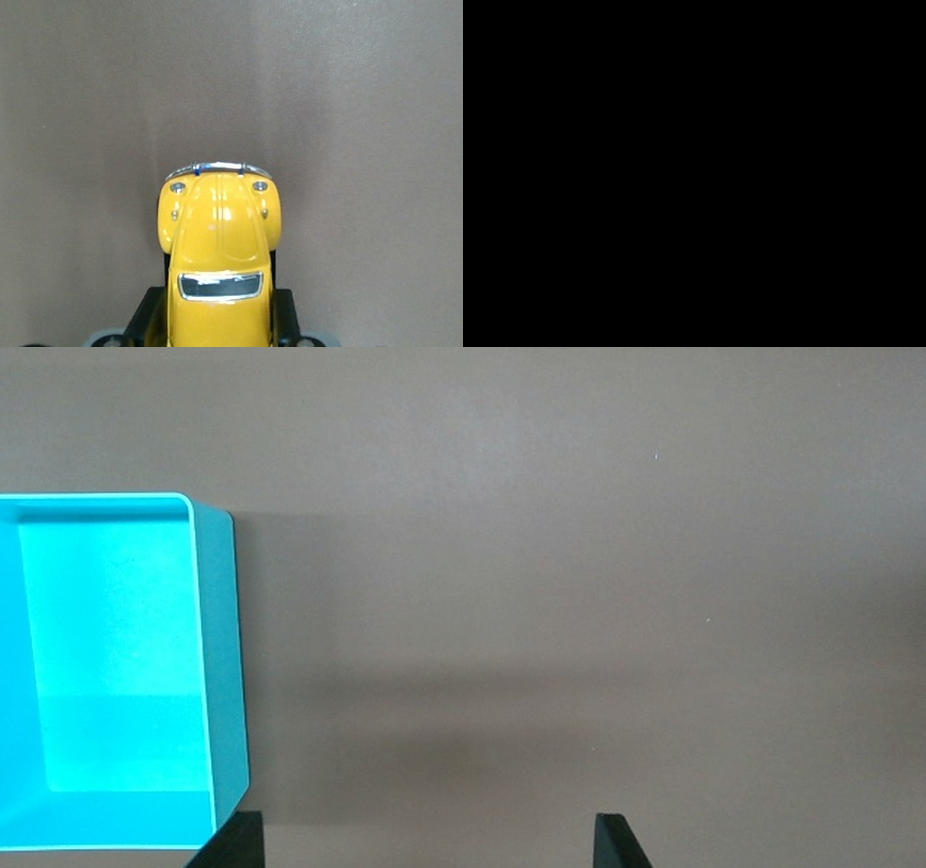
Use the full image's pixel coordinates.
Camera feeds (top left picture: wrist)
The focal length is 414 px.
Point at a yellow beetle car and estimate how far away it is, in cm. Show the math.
Location: (219, 298)
Edge pixels: (168, 289), (272, 289)
Apparent span = 272 − 168 = 104 px
Real span ≈ 3.6 cm
Depth = focal length × real span ÷ apparent span = 414 × 3.6 ÷ 104 = 14.3 cm
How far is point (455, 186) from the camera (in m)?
0.178
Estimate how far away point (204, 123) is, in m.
0.177
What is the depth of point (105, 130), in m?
0.178
